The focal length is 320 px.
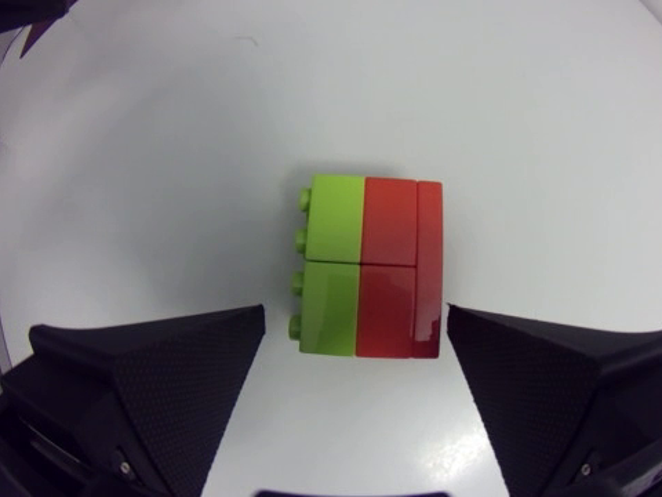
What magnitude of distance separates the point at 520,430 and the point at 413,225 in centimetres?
7.5

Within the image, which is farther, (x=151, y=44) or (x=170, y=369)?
(x=151, y=44)

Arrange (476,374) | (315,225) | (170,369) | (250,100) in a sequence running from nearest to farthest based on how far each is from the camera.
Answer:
(170,369), (476,374), (315,225), (250,100)

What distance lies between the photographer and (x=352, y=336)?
4.02 inches

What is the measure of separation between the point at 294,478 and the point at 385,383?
0.068 metres

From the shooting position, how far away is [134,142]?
16.0cm

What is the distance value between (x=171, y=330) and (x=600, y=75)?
0.970ft

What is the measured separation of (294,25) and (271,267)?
15.4 centimetres

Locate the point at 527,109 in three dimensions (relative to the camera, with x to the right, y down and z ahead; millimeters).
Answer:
(113, -80, 143)

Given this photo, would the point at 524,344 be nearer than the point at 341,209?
Yes

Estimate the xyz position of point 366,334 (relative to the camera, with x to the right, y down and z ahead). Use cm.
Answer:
(1.1, 2.9, 10.2)

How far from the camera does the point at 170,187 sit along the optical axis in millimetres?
152

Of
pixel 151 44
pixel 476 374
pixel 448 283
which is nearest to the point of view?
pixel 476 374

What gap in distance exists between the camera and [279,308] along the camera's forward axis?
0.137 meters

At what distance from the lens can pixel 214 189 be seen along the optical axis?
0.489 feet

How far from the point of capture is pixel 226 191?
0.148 meters

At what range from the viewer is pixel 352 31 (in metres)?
0.161

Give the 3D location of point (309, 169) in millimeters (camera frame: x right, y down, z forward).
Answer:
(-11, -38, 147)

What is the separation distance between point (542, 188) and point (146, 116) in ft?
0.778

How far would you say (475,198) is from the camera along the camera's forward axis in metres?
0.138

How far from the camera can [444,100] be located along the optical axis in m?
0.148

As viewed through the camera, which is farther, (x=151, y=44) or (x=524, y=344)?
(x=151, y=44)

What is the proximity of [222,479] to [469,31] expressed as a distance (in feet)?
0.999
